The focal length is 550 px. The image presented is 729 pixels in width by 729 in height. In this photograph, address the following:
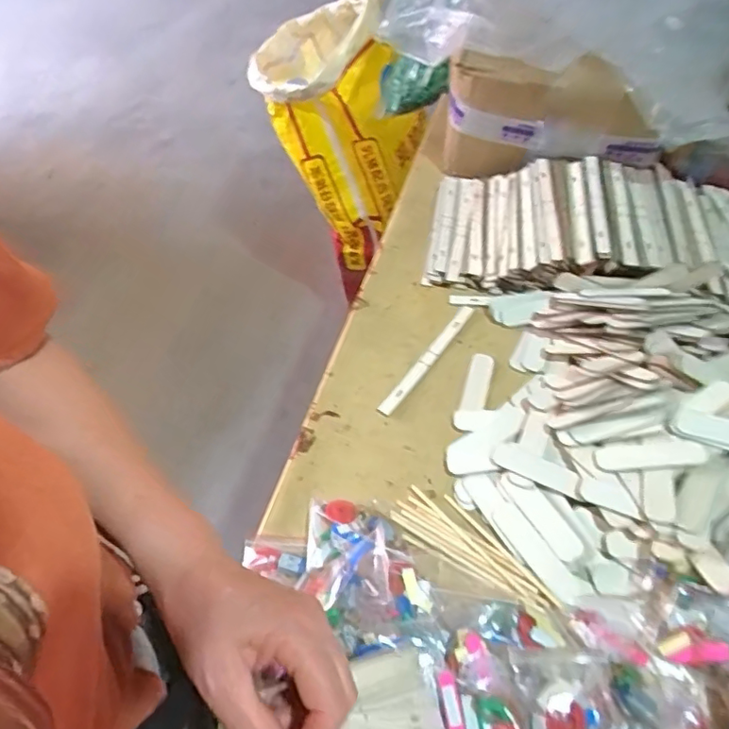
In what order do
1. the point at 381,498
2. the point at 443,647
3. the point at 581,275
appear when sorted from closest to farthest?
1. the point at 443,647
2. the point at 381,498
3. the point at 581,275

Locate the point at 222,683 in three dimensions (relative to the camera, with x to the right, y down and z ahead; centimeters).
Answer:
(-7.0, 15.8, 27.1)

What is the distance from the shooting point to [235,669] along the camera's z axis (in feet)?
0.90

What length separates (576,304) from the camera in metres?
0.68

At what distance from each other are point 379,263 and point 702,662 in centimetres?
57.4

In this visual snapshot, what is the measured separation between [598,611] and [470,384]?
267 mm

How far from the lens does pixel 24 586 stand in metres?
0.20

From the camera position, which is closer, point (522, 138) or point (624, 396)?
point (624, 396)

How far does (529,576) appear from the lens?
52.5 cm

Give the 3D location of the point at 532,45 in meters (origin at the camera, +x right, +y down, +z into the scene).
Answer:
(0.221, -0.419, 0.722)

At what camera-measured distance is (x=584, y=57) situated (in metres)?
0.67

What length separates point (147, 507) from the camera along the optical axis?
32.2cm

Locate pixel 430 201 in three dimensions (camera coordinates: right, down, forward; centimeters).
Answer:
(9.7, -24.2, 81.5)

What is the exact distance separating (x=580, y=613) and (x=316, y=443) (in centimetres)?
31.2

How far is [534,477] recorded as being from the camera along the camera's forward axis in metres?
0.57

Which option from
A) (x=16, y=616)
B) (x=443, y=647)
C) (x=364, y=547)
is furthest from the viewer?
(x=364, y=547)

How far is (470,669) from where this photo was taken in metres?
0.47

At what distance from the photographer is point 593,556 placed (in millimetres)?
532

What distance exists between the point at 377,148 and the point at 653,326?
0.78 m

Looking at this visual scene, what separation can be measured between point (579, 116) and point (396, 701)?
69.3 centimetres

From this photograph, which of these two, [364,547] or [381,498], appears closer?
[364,547]

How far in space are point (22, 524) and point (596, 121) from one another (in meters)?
0.75
